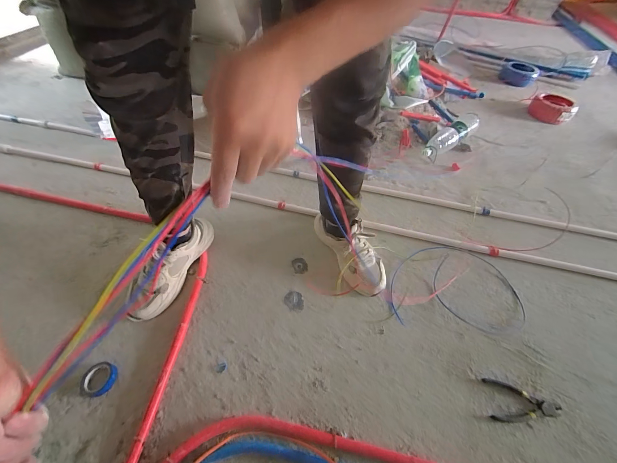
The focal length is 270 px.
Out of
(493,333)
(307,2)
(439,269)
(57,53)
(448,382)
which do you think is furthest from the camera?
(57,53)

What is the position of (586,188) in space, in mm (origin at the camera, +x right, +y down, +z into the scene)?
(1068, -164, 1051)

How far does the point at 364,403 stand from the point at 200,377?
35.9 cm

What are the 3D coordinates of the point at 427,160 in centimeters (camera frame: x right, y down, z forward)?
(49.0, -29.2, 112.6)

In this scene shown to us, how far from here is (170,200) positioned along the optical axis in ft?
1.998

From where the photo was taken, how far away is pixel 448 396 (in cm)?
60.1

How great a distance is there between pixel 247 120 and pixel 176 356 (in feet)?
1.927

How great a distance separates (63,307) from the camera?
2.242 feet

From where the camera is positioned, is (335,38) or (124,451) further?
(124,451)

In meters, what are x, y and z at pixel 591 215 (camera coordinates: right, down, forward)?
(1.004, -0.057, 0.971)

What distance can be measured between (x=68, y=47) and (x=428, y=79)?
1.822 meters

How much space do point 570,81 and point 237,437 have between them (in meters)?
2.543

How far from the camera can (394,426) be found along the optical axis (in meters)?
0.560

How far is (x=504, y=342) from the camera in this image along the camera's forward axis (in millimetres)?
681

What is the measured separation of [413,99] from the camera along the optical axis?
1.281 meters

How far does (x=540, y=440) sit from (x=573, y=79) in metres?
2.184

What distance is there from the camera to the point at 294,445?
0.527 meters

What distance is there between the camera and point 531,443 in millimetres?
553

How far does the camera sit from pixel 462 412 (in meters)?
0.582

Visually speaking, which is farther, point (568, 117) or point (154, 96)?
point (568, 117)

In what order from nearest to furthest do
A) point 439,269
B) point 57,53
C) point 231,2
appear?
point 439,269
point 231,2
point 57,53

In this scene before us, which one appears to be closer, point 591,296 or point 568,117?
point 591,296

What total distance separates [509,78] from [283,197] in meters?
1.749
